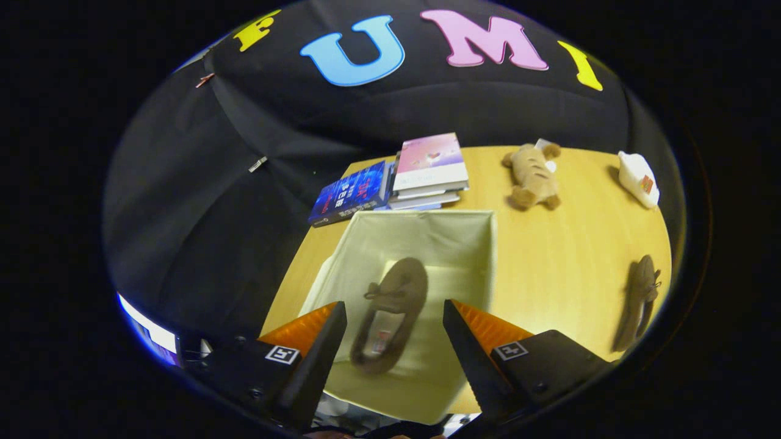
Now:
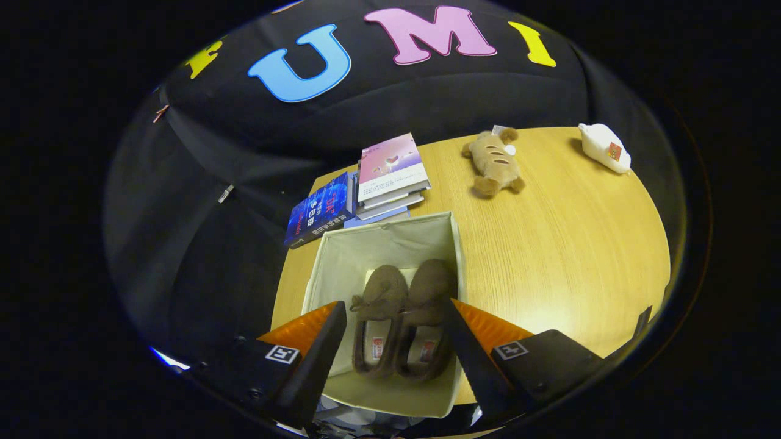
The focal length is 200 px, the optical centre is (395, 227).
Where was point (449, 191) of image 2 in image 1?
[485, 197]
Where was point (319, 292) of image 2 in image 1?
[336, 274]
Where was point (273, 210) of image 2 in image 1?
[302, 187]
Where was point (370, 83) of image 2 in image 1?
[423, 78]
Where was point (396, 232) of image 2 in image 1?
[431, 224]
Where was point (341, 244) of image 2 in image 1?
[371, 226]
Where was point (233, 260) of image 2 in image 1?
[252, 230]
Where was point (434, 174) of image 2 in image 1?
[472, 177]
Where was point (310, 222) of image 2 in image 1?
[338, 203]
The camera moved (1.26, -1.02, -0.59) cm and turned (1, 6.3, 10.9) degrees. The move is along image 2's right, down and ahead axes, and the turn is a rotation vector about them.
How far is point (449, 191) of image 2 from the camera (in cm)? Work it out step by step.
Same point in image 1: (485, 197)
Lens distortion: too large to triangulate
Depth ≈ 47.5 cm
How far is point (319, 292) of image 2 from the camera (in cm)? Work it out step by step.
Same point in image 1: (336, 274)
Lens distortion: too large to triangulate
Depth ≈ 25.0 cm
